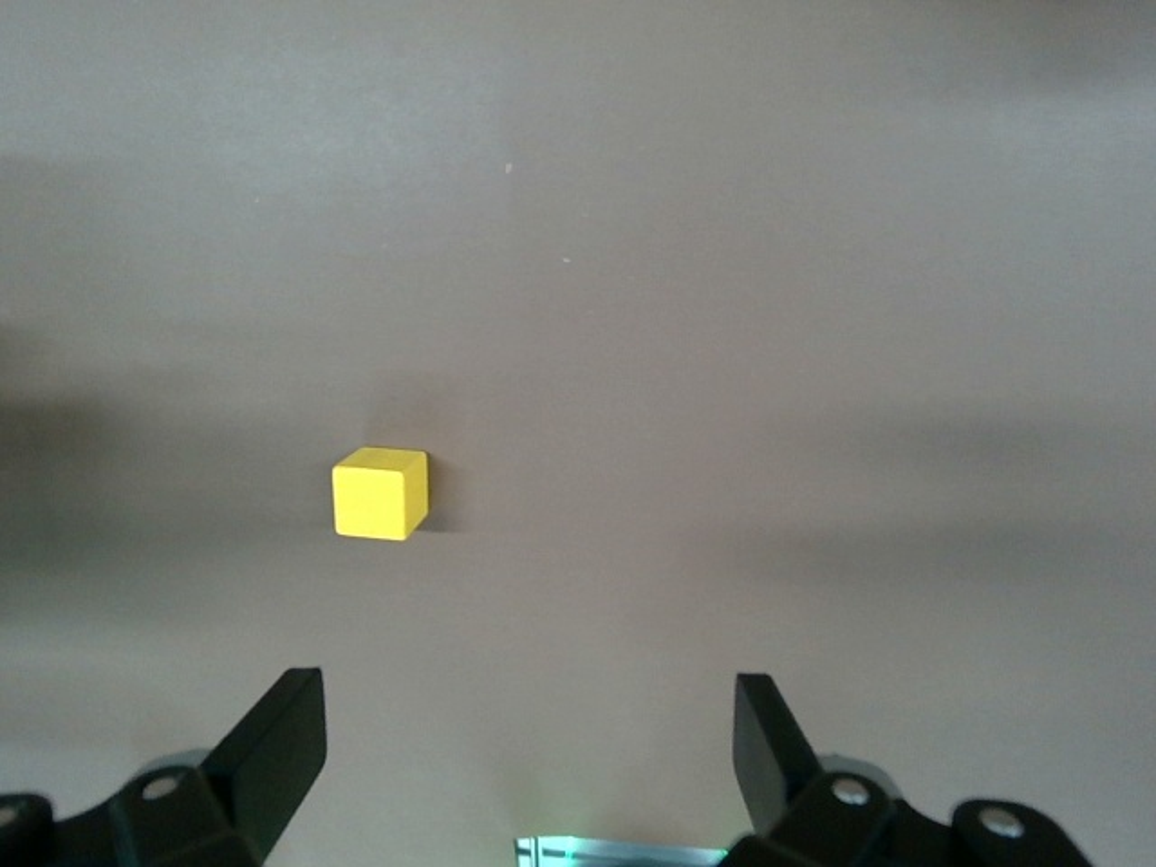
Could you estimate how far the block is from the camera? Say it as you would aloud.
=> four hundred sixty millimetres
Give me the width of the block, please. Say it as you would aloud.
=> sixty-two millimetres
